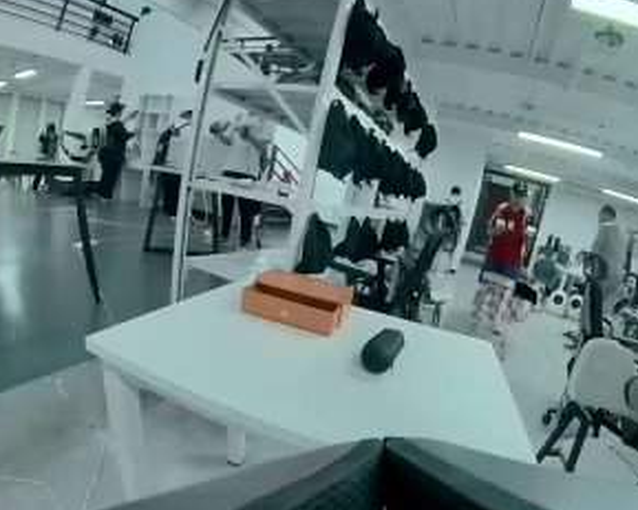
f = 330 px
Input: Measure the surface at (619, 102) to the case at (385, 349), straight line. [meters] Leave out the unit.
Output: 3.84
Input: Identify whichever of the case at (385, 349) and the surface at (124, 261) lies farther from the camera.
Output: surface at (124, 261)
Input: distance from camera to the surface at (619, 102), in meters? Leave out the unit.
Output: 2.44
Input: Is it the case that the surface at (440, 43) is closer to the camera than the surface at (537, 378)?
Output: no
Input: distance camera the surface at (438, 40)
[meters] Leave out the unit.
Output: 3.15
